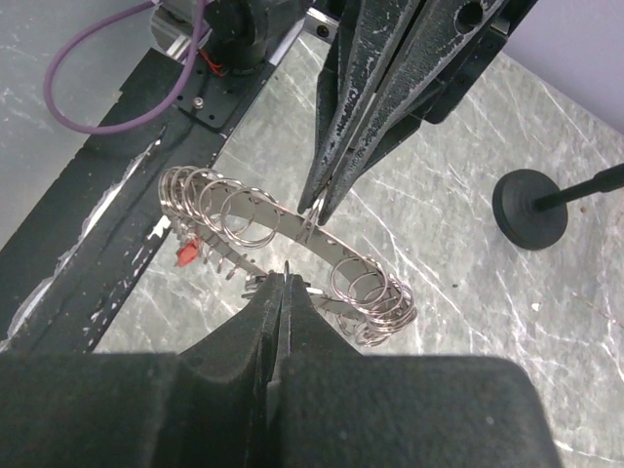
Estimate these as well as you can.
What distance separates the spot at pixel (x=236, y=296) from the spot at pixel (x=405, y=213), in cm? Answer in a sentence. The segment joining the spot at pixel (x=236, y=296) and the spot at pixel (x=405, y=213) has a length of 22.8 cm.
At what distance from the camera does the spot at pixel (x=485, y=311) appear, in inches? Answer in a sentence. The spot at pixel (x=485, y=311) is at a depth of 20.6 in.
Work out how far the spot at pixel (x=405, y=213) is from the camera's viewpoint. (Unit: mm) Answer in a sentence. The depth of the spot at pixel (x=405, y=213) is 523 mm.
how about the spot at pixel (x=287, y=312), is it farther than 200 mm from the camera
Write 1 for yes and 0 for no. 0
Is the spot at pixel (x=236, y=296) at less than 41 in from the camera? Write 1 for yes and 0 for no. 1
